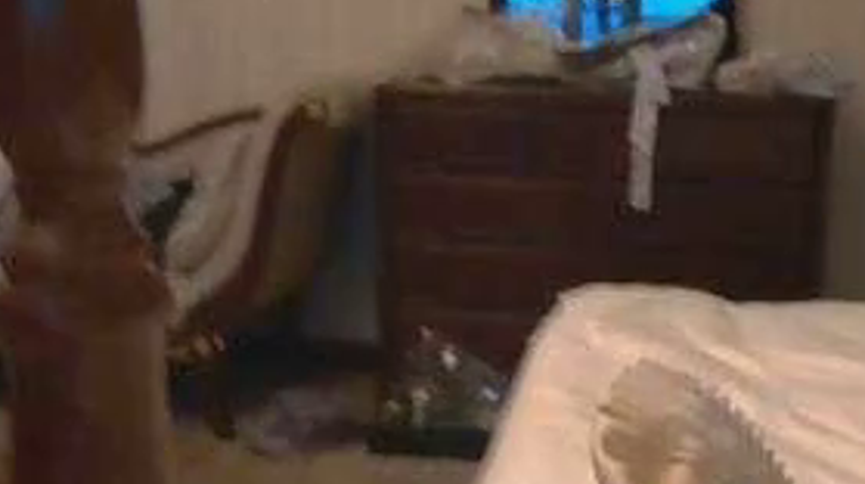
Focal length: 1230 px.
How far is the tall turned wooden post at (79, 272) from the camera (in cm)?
58.2
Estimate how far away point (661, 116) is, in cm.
312.4
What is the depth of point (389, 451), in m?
3.013
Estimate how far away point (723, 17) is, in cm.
322.9
